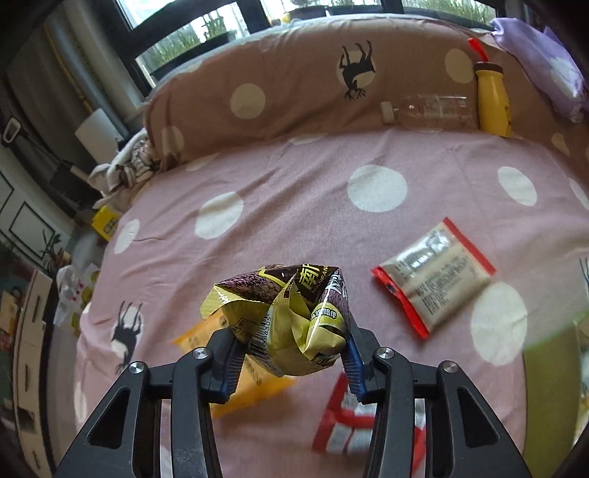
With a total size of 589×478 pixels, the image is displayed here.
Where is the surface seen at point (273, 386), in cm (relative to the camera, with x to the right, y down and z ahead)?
(-1.3, 9.4, 13.9)

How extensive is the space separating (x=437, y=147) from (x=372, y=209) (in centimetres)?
15.3

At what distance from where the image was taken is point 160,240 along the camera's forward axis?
28.0 cm

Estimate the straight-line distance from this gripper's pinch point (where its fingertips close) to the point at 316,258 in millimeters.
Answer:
83

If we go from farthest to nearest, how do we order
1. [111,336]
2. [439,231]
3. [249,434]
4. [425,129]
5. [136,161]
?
[136,161]
[425,129]
[111,336]
[439,231]
[249,434]

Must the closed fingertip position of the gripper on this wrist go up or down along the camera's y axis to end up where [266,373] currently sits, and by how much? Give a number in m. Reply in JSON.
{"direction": "down", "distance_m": 0.047}

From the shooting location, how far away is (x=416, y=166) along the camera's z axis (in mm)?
229

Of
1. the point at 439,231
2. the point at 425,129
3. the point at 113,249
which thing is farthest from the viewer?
the point at 113,249

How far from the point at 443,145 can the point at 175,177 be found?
0.45 meters

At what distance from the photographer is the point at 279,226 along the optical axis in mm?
234

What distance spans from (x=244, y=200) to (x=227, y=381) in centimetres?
23.0

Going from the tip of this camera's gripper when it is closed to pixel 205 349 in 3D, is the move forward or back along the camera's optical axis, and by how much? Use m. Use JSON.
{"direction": "back", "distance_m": 0.051}

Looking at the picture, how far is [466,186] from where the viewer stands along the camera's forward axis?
0.19m

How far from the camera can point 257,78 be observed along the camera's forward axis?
30.5cm

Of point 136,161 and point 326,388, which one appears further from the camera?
point 136,161

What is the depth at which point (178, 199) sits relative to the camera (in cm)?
32.1

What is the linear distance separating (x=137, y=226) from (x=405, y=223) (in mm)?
390

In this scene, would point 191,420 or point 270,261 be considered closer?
point 191,420

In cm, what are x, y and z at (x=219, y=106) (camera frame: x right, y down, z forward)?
(-13.5, -26.9, 34.3)

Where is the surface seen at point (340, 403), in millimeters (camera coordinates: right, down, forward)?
(33, 105, 129)

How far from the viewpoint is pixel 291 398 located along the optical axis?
0.480ft

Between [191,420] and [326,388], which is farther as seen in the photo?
[326,388]

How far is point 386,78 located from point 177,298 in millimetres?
434

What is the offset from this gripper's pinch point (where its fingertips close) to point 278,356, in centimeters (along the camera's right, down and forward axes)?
(-0.7, 0.6, -4.3)

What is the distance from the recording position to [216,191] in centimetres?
29.9

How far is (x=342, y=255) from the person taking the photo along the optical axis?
0.20 metres

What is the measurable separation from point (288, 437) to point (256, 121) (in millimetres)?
445
